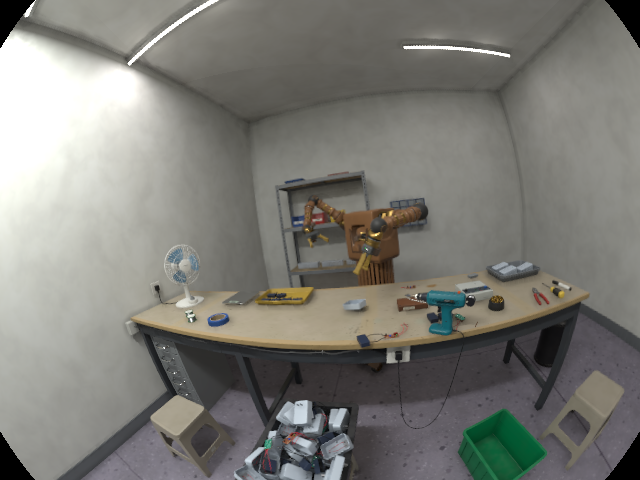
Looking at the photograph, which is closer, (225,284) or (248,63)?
(248,63)

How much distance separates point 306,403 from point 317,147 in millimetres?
2699

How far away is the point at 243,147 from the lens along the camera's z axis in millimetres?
2731

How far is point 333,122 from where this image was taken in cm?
260.8

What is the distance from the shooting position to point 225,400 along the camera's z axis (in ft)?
4.046

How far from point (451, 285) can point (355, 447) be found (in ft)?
3.309

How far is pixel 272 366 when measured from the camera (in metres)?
1.674

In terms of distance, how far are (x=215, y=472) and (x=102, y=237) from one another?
1486 millimetres

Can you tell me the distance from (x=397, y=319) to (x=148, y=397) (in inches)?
67.10

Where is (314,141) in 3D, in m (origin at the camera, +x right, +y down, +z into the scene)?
(-0.071, -1.264, 2.696)

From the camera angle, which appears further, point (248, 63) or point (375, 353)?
point (248, 63)

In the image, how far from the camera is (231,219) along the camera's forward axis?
2.394 metres

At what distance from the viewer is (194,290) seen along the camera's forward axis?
1710 millimetres

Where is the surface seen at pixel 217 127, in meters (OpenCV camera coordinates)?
(-1.173, -1.287, 2.166)

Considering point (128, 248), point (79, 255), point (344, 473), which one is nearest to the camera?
point (344, 473)

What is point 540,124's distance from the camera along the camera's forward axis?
139.2 centimetres

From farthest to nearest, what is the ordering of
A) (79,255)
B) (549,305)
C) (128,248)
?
(128,248) → (79,255) → (549,305)

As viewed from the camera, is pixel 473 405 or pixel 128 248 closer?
pixel 473 405

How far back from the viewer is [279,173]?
2854mm

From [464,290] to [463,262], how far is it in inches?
79.43

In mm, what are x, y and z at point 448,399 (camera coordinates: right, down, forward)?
(791, 982, 978)

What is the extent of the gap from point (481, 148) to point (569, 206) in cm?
136.2

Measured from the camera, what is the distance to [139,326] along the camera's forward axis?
1049 mm
